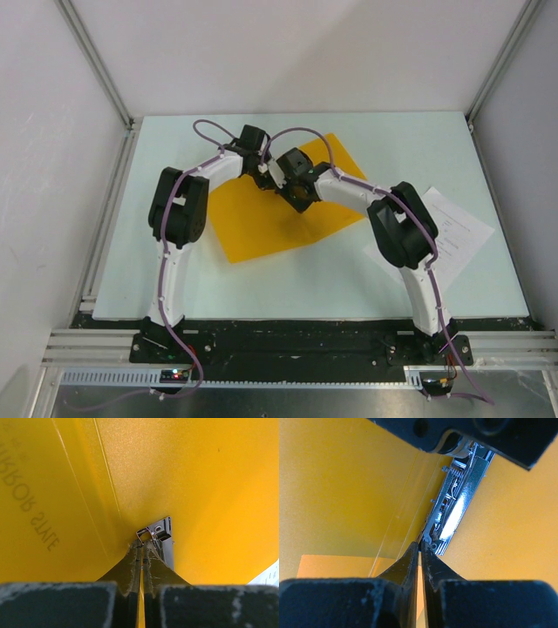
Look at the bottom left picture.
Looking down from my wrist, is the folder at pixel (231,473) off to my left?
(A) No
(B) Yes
A
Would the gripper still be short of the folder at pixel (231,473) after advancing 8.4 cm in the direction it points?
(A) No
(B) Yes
A
